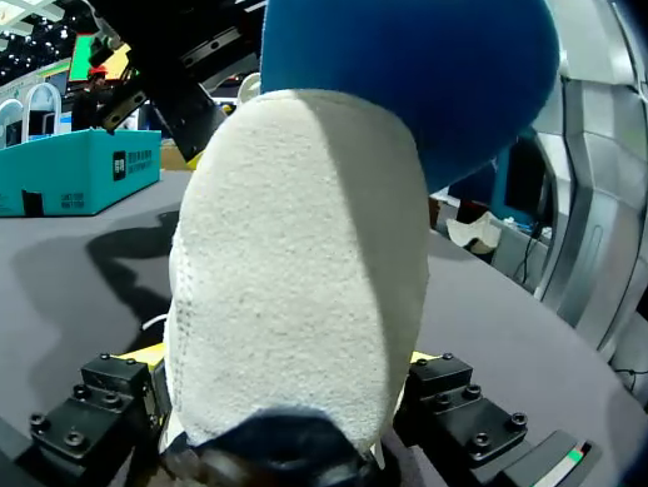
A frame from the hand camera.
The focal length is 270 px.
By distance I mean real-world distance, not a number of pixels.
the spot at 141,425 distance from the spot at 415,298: 8.2 cm
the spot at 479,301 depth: 24.4 cm
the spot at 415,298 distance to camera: 5.6 cm
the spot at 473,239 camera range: 191.0 cm
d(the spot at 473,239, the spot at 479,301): 197.4 cm
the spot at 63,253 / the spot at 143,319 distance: 17.4 cm
